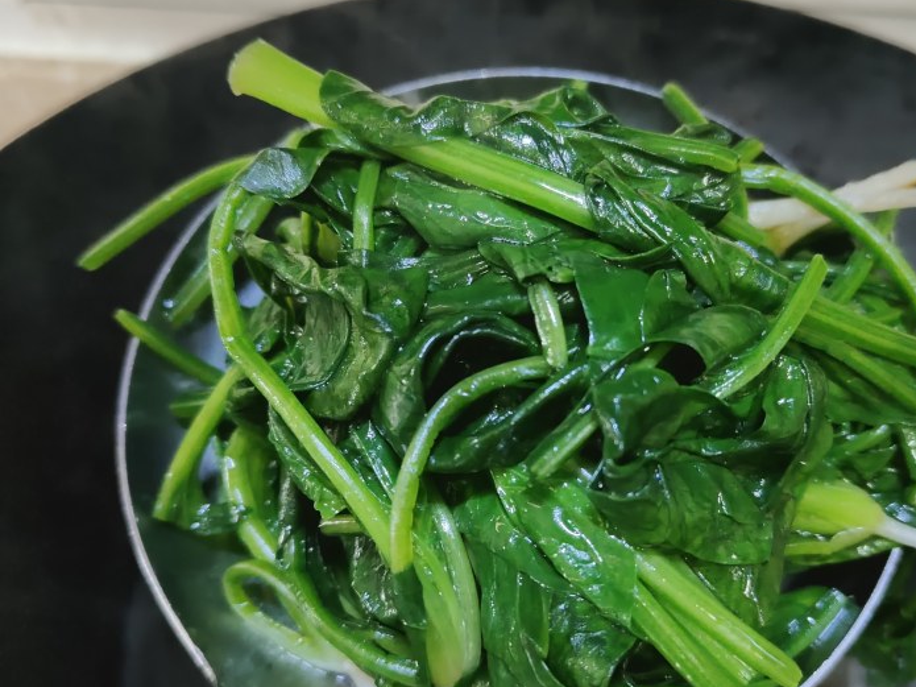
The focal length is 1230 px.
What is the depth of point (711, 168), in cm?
33.5
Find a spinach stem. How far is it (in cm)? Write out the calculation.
Location: (276, 384)
Edges: (214, 211), (385, 561)
Apparent size = sqrt((385 - 214)^2 + (561 - 211)^2) = 390 px
Real size: about 10.0 cm
Distance = focal length * real size / apparent size = 1230 * 10.0 / 390 = 31.5 cm
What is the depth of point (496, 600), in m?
0.312
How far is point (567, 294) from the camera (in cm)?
31.8
